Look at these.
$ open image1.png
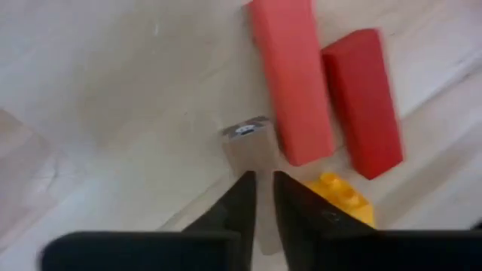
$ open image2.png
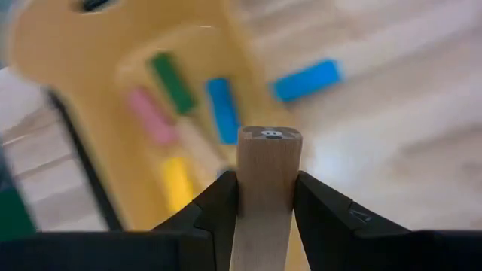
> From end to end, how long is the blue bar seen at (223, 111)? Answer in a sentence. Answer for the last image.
I make the blue bar seen at (223, 111) about 7.8 centimetres.
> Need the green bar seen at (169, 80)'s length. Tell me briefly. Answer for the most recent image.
7.8 centimetres, roughly.
